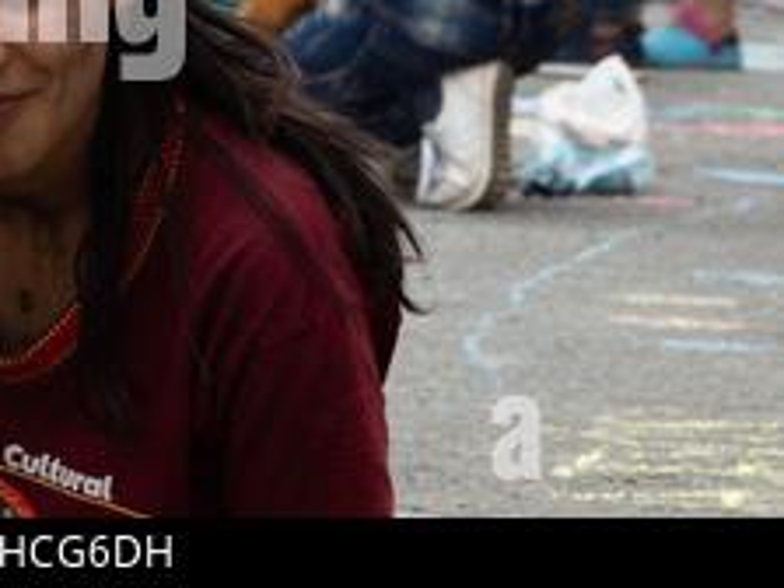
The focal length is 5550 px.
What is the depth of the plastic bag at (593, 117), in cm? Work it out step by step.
Endpoints: (610, 56), (609, 193)
Physical size ≈ 26.2 cm
Apparent size = √((610 - 609)² + (193 - 56)²) = 137 px
Distance from the camera = focal length · physical size / apparent size = 5550 · 26.2 / 137 = 1061.4 cm
